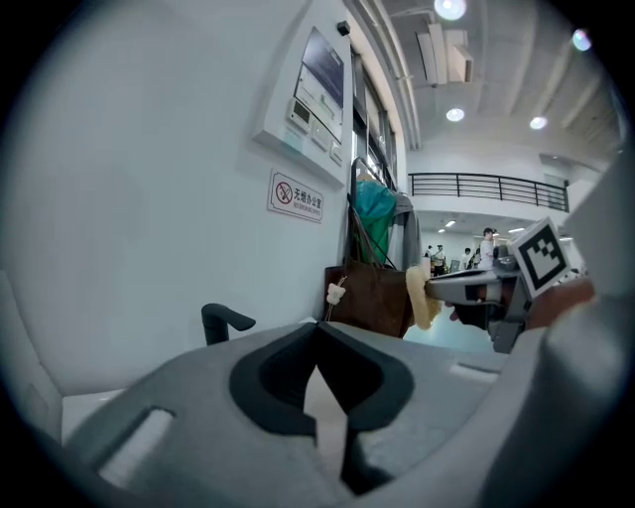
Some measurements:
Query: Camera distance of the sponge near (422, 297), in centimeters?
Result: Estimated at 18.5 cm.
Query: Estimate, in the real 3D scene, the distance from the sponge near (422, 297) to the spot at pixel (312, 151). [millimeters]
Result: Roughly 483 mm in a straight line.
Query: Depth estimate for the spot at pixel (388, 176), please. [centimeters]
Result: Approximately 264.8 cm.
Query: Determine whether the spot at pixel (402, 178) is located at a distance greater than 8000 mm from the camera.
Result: No
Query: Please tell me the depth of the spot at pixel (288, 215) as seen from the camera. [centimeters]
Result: Looks like 44.3 cm.
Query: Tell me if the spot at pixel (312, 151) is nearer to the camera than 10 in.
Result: No
